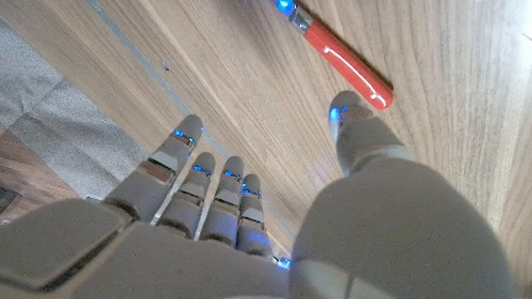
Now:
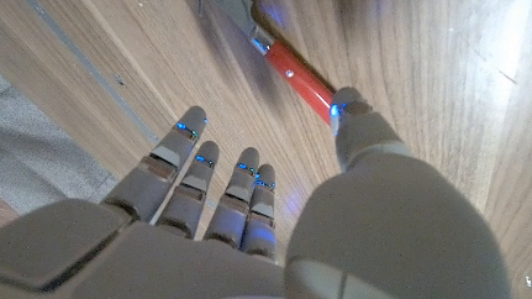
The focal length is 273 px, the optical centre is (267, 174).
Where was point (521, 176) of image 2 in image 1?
out of view
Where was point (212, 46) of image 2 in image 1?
[254, 29]
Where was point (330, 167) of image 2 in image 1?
hidden
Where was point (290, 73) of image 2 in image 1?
[326, 49]
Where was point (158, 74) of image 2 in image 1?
[202, 59]
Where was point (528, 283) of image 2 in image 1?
out of view
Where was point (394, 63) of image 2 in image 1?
[423, 33]
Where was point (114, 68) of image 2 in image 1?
[161, 56]
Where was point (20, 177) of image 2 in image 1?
[76, 160]
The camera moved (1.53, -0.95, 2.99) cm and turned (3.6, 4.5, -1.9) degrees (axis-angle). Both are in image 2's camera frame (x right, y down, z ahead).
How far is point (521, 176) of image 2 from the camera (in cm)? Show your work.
In image 1: out of view, so can't triangulate
Depth by eye: about 17.8 cm
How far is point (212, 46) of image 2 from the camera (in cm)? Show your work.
In image 1: (254, 29)
Lens distortion: small, but non-square pixels can throw off triangulation
Depth by eye: about 20.7 cm
